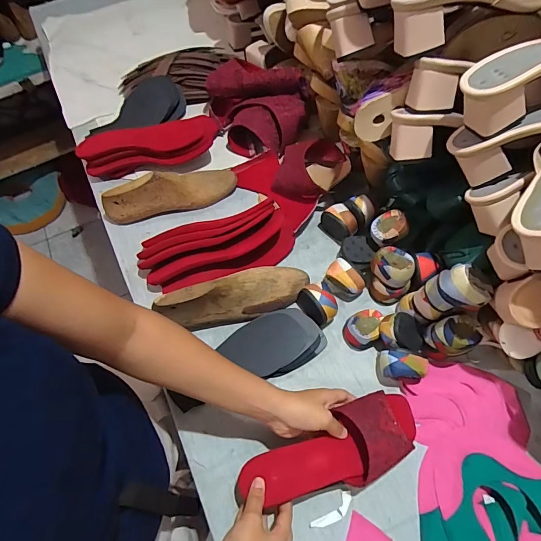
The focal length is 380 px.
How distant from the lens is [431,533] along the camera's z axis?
1.501 ft

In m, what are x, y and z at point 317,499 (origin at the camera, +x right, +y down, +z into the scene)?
(0.061, 0.295, 0.485)

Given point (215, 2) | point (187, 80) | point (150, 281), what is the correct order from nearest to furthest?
point (150, 281)
point (187, 80)
point (215, 2)

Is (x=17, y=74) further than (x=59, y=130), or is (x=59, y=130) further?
(x=59, y=130)

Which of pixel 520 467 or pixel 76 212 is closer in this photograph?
pixel 520 467

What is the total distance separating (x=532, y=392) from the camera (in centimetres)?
52.8

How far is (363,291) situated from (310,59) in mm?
430

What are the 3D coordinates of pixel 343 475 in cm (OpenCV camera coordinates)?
(8.9, 25.1, 46.0)

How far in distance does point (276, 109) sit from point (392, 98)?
261 mm

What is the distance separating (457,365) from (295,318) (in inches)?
9.56

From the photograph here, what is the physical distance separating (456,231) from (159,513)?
0.533 m

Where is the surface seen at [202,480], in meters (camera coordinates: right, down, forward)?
(-0.091, 0.279, 0.501)

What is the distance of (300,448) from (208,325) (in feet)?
0.735

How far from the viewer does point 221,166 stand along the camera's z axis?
746mm

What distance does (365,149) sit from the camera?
0.598 metres

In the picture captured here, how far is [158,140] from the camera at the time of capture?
74.2 cm

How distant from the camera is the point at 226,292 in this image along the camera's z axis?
0.544 m

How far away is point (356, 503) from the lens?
48.3 cm

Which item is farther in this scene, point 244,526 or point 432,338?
point 432,338

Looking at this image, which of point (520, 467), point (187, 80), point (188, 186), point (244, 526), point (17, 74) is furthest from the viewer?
point (17, 74)

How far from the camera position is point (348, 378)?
55.4 centimetres

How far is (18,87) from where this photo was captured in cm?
121.5

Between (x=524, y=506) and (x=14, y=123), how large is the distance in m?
2.281
